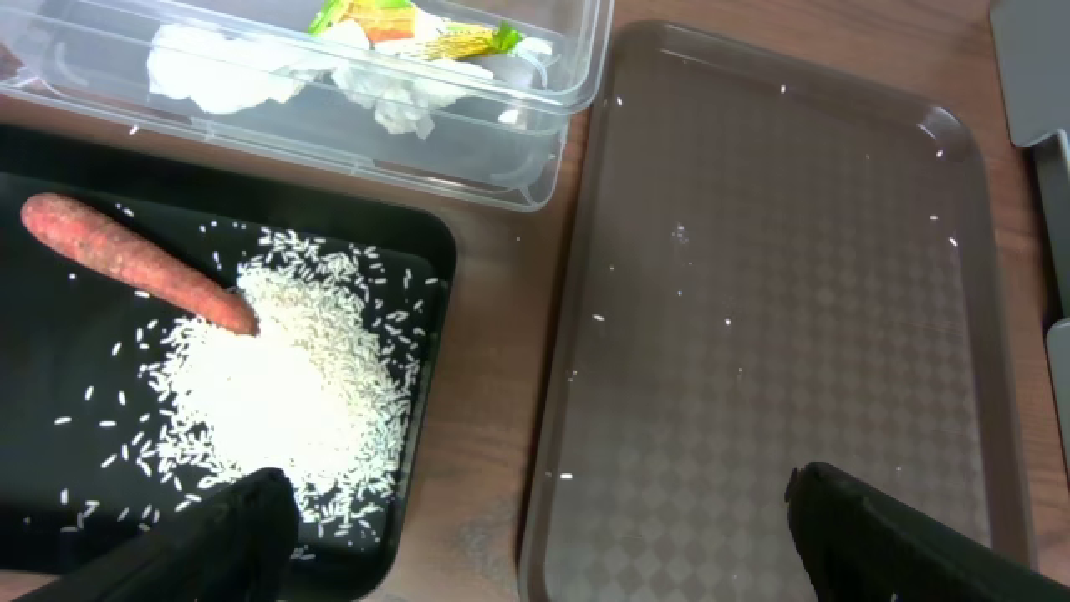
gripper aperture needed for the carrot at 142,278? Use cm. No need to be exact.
about 2 cm
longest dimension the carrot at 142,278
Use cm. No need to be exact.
about 12 cm
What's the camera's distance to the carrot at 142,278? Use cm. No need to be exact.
about 27 cm
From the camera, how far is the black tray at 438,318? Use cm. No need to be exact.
about 31 cm
